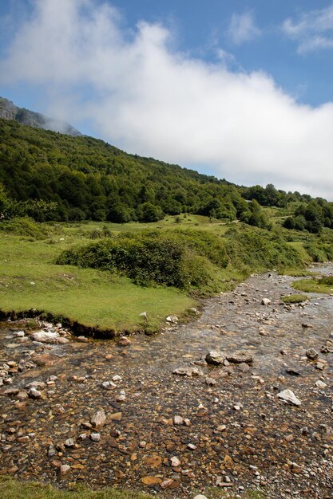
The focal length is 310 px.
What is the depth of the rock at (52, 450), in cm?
703.3
